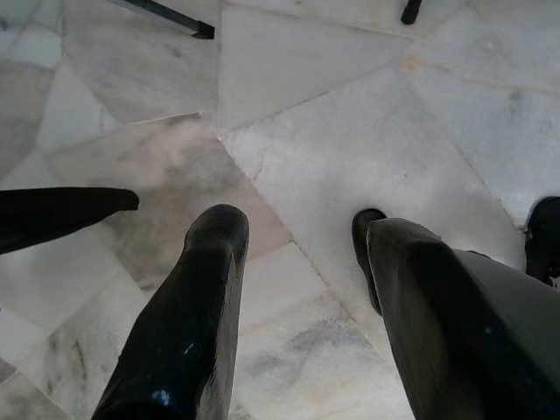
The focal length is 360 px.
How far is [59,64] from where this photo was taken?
0.682 m

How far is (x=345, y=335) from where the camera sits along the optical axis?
64.5cm

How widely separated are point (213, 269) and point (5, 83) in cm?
87.8

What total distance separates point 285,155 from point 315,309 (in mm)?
284

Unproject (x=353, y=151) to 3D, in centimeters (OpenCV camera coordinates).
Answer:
(12.2, -10.4, 61.6)

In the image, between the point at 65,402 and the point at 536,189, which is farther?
the point at 65,402

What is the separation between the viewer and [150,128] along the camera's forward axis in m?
0.666

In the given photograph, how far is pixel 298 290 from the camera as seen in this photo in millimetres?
649

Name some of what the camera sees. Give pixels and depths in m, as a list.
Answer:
- marble floor (349,131): 0.614 m

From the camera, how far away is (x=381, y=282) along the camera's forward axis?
9.2 centimetres

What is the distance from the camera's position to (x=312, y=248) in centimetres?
64.0

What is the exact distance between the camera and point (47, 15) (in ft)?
2.224

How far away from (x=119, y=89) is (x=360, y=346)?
65.5 cm

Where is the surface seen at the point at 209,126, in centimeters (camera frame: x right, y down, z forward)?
(-13.6, -15.6, 64.9)

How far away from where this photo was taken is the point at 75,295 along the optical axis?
2.368ft

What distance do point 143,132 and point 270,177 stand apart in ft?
0.853

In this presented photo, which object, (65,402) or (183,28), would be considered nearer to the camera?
(183,28)
